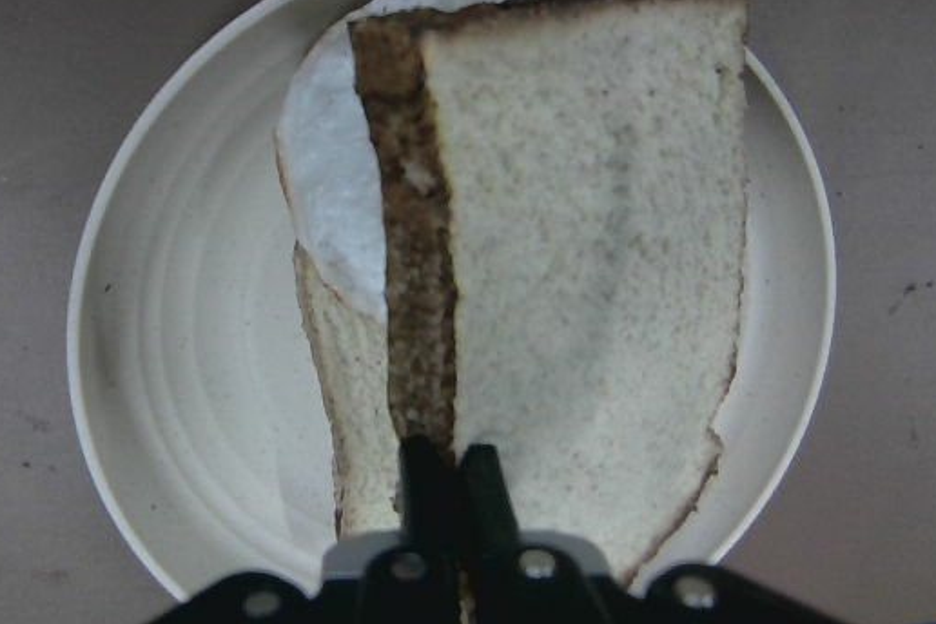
Which of the two, the bread at pixel 581,247 or the fried egg at pixel 327,147, is closer to the fingers of the gripper?
[A] the bread [B] the fried egg
[A]
Should the TCP slide left or right to align with the plate at pixel 146,302?
[A] left [B] right
[A]
What is the projected distance from the fingertips to the plate at pixel 146,302 along the approach direction?
[A] 31 mm [B] 55 mm
[B]
